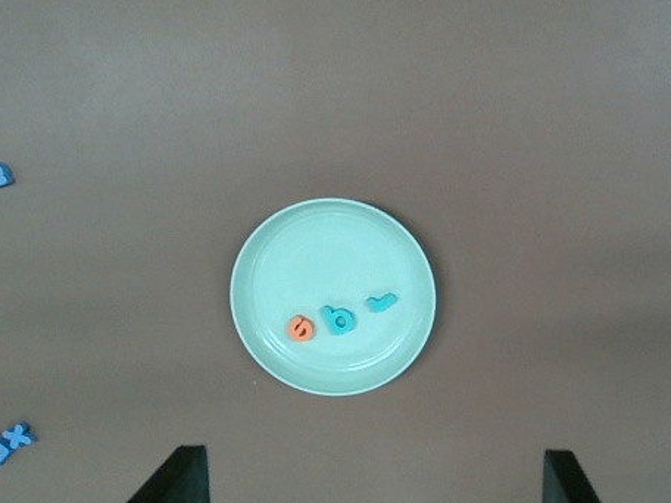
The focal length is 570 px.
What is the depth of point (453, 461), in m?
0.613
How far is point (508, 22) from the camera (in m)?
0.518
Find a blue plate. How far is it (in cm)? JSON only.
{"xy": [331, 293], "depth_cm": 57.0}
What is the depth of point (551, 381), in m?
0.592
